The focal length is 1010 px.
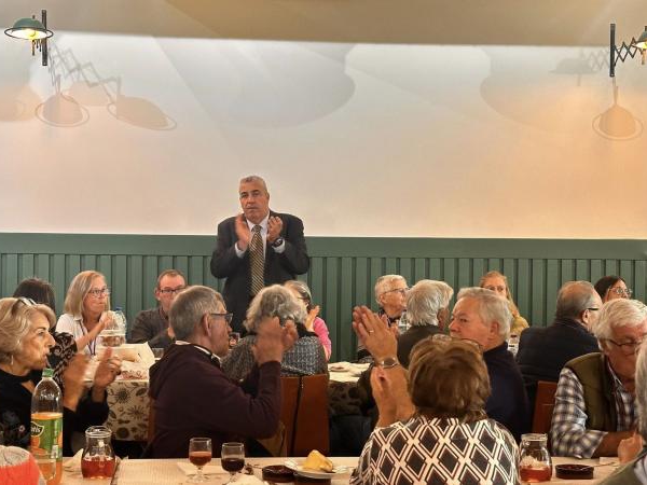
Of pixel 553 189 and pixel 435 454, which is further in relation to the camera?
pixel 553 189

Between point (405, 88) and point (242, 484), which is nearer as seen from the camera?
point (242, 484)

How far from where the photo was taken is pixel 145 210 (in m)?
8.64

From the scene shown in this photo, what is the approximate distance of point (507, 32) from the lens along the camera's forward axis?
9.01 meters

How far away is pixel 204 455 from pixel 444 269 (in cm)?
596

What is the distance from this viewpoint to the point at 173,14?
8650 millimetres

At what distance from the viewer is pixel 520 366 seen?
492cm

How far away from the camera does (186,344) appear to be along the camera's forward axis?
3843mm

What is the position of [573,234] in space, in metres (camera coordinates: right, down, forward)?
(2.21, -0.07, 9.04)

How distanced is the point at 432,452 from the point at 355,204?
20.2 ft

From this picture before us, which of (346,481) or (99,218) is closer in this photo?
(346,481)

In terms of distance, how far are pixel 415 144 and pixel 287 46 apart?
140 cm

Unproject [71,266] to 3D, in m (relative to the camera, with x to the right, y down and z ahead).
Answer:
(-2.13, 0.21, 8.53)

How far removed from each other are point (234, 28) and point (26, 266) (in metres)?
2.70

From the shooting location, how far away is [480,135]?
29.3 feet

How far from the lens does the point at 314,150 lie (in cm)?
878

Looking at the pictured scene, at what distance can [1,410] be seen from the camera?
11.9 feet

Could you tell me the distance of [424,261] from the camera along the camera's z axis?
8861 mm

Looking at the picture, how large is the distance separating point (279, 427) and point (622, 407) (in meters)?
1.46

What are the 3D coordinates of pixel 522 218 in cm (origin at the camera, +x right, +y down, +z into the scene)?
(175, -21, 899)

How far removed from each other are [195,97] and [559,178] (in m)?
3.26
